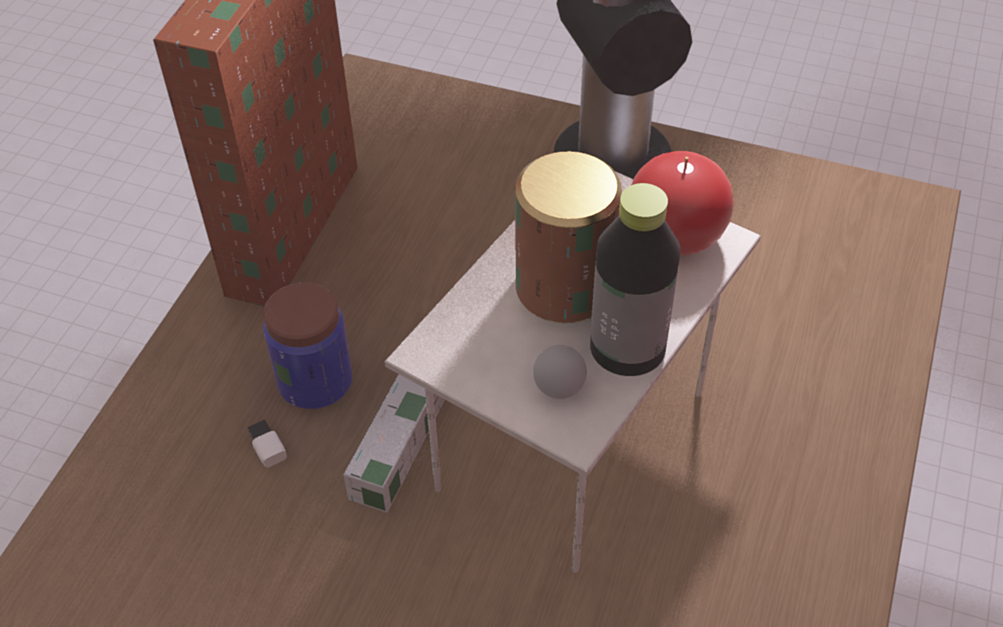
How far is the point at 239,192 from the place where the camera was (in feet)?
3.51

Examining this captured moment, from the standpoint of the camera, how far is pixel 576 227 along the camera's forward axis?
837 mm

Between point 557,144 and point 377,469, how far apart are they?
43.0cm

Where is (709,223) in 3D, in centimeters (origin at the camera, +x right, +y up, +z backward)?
(15.4, 6.6, -91.6)

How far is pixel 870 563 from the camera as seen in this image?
100.6 cm

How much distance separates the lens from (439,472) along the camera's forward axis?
103.4 centimetres

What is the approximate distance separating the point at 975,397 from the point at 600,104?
3.840 feet

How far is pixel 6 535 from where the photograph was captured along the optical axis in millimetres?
1916

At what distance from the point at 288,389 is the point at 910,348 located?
0.57m

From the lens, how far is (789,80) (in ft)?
8.51

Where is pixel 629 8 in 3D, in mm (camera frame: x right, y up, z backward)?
(113, 269, -1092)

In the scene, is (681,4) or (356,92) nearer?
(356,92)

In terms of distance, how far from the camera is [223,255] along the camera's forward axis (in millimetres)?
1146

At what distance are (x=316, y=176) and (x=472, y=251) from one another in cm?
16.9

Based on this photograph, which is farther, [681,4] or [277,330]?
[681,4]

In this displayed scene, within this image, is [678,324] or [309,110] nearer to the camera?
[678,324]

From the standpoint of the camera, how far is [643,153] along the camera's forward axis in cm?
124.8
